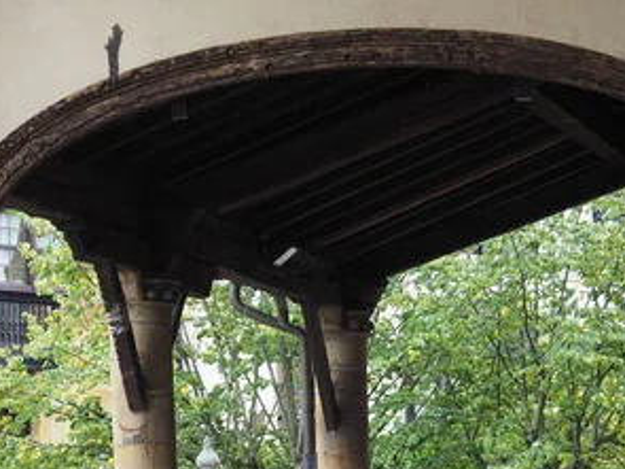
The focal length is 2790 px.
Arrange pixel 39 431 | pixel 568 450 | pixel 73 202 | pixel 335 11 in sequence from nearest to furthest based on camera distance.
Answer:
pixel 335 11, pixel 73 202, pixel 568 450, pixel 39 431

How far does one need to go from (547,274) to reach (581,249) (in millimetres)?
531

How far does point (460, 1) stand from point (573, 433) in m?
16.6

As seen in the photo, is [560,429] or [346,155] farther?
[560,429]

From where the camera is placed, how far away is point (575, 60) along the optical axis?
50.3ft

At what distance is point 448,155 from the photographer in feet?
72.2

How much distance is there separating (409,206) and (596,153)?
1.60m

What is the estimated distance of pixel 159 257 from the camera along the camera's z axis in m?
20.3

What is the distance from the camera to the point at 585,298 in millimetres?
32794

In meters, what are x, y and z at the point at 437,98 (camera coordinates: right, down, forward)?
(0.87, -0.95, 19.56)

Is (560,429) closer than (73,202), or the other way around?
(73,202)

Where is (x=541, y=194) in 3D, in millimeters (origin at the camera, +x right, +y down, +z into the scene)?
(1954, -343, 23918)

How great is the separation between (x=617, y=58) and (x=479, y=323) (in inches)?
671

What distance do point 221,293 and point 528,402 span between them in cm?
396

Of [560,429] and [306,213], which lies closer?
[306,213]

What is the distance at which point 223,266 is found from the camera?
21.5 meters

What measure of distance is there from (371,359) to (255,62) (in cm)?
1706

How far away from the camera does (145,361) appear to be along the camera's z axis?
20.1 metres

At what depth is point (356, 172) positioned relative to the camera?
848 inches

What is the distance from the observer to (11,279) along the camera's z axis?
3851 centimetres

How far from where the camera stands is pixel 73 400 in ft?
105

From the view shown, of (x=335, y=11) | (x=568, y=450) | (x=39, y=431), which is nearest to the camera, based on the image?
(x=335, y=11)

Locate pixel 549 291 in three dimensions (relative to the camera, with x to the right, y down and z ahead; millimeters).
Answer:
(2759, 666, 32536)
